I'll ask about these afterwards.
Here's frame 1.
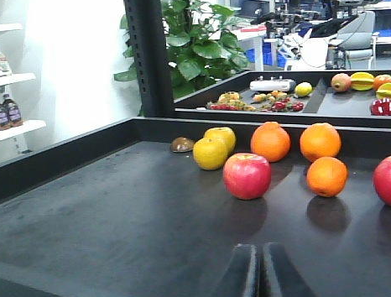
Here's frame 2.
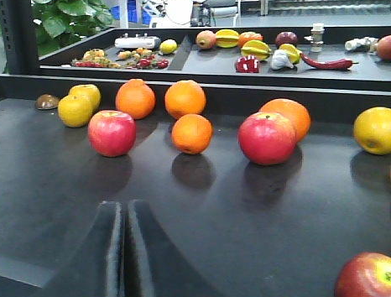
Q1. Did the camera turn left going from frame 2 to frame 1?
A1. yes

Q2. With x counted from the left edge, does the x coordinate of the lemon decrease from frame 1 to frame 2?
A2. yes

